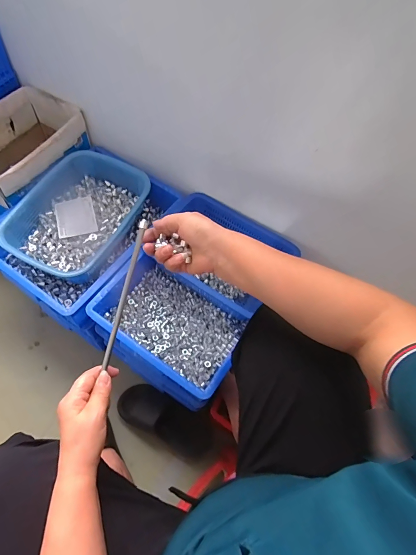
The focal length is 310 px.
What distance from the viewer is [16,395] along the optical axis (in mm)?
798

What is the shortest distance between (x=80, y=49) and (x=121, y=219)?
388 millimetres

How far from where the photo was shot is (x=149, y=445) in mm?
778

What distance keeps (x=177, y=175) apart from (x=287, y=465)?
68.1 centimetres

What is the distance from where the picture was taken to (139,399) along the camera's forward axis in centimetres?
77.6

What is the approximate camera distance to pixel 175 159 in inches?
31.23

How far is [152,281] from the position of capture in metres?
0.756

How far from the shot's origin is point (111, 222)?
0.763m

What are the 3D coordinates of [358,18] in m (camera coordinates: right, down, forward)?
(0.200, -0.349, 0.448)

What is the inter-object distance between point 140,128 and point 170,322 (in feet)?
1.602

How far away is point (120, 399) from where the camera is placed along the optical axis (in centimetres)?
78.6

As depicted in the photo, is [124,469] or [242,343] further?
[124,469]

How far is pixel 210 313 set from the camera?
2.370 ft

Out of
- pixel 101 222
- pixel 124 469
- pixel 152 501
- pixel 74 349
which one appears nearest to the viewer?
pixel 152 501

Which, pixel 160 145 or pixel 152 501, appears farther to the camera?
pixel 160 145

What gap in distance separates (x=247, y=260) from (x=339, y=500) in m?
0.253

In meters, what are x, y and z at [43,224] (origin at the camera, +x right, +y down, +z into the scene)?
(-0.407, -0.129, 0.747)

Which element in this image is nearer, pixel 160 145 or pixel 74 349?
pixel 160 145

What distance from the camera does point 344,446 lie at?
0.406 meters

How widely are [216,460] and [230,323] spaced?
1.187 feet

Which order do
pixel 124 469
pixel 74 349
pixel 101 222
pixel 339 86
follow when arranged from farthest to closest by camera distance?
pixel 74 349
pixel 101 222
pixel 124 469
pixel 339 86

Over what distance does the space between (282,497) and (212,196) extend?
0.665 metres

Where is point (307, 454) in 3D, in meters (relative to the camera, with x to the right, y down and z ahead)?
(0.129, 0.232, 0.413)
